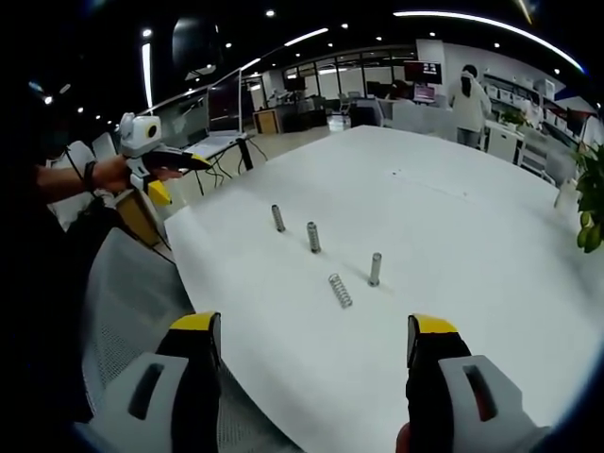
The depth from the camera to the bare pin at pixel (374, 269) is 9.8 in.
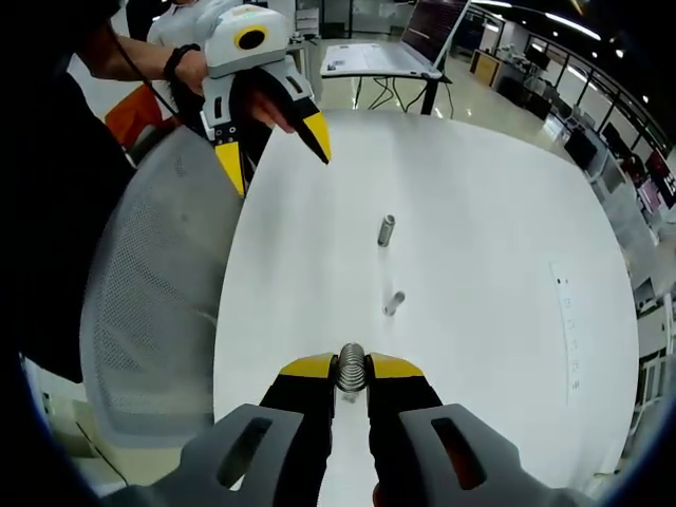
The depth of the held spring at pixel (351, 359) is 4.5 in.
